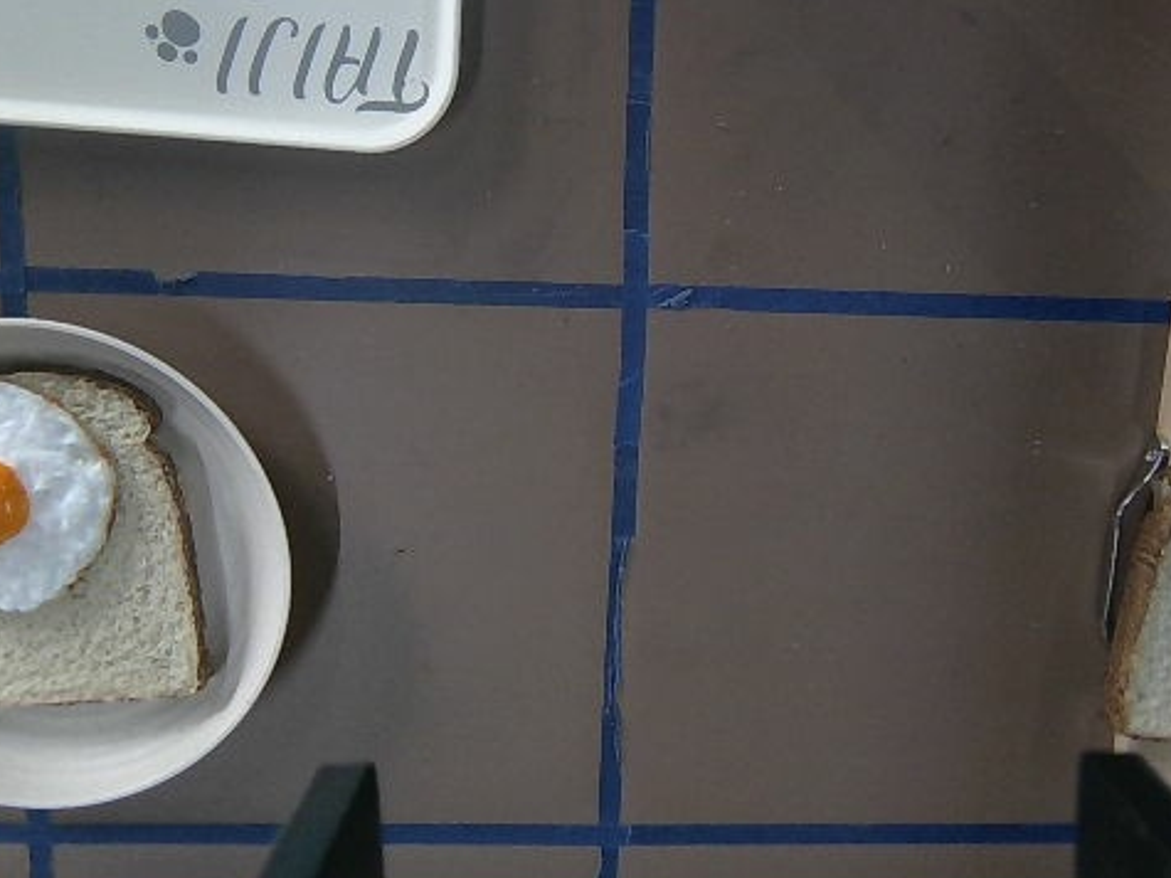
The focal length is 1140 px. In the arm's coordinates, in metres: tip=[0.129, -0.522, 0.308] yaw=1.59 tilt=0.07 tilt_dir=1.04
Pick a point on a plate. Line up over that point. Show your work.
Plate: pixel (75, 755)
Spot straight below the gripper: (624, 412)
Offset right in the image: about -0.229 m
Offset up in the image: about -0.137 m
Image right, in the arm's axes = (cos(yaw), sin(yaw)) = (cos(1.59), sin(1.59)) = (-0.019, 1.000)
Image up, in the arm's axes = (-sin(yaw), cos(yaw)) = (-1.000, -0.019)
Move = offset right * image right + offset up * image up = -0.229 * (-0.019, 1.000) + (-0.137) * (-1.000, -0.019) = (0.141, -0.226) m
New position = tip + move = (0.129, -0.522) + (0.141, -0.226) = (0.270, -0.748) m
Length of the move = sqrt(0.141^2 + (-0.226)^2) = 0.266 m
Lined up before moving (within 0.02 m)? 0.266 >= 0.02, so no
